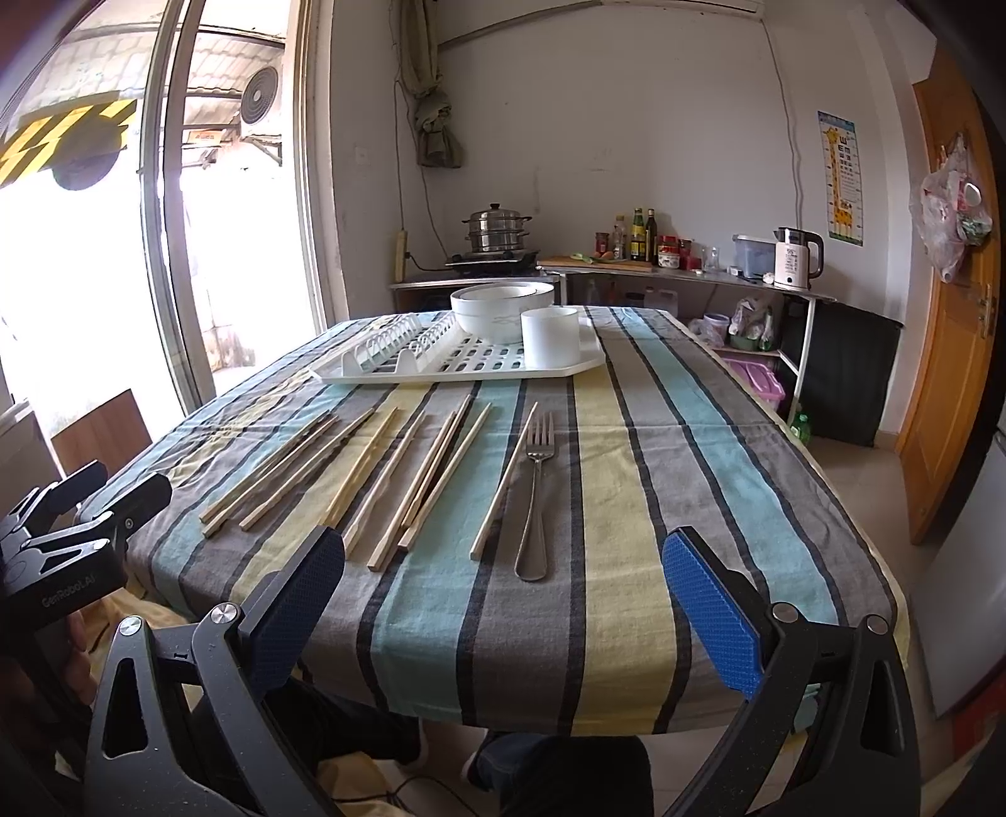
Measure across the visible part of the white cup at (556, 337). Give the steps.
Real size ≈ 6.4 cm
Endpoints: (523, 340), (579, 335)
Size in pixels = √((579 - 523)² + (340 - 335)²) = 56 px
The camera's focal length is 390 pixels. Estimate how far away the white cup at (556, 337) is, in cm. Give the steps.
Depth = focal length × real size / size in pixels = 390 × 6.4 / 56 = 44.6 cm
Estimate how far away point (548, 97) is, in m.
1.371
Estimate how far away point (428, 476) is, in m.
0.279
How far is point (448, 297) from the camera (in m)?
1.647
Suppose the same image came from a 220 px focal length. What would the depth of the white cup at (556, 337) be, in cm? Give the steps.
Depth = focal length × real size / size in pixels = 220 × 6.4 / 56 = 25.1 cm
